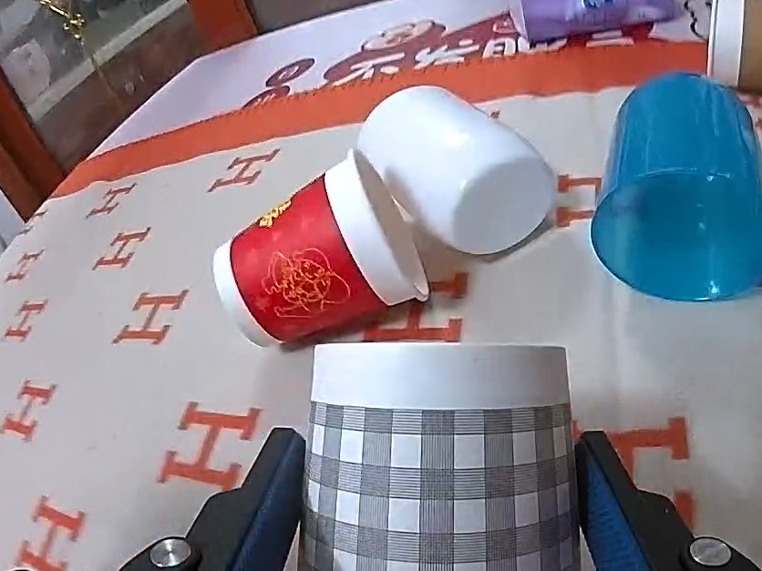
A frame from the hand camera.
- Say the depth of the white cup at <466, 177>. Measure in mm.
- roughly 232 millimetres
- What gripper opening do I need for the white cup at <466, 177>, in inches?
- roughly 2.3 inches
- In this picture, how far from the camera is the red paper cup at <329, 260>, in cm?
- roughly 21.8 centimetres
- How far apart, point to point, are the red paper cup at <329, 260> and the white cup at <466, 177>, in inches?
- roughly 2.6 inches
